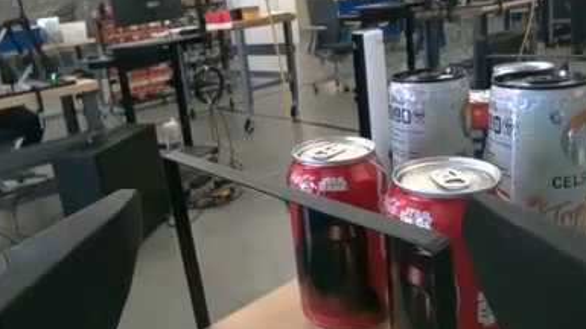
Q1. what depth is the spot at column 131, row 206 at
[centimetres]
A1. about 9.8 centimetres

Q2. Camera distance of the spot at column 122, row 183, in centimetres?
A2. about 244.0 centimetres

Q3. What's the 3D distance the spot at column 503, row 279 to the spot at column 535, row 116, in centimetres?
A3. about 21.6 centimetres

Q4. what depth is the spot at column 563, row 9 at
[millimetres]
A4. about 4041 millimetres

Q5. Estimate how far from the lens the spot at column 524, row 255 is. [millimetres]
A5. about 89 millimetres

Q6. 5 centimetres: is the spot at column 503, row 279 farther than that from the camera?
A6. yes

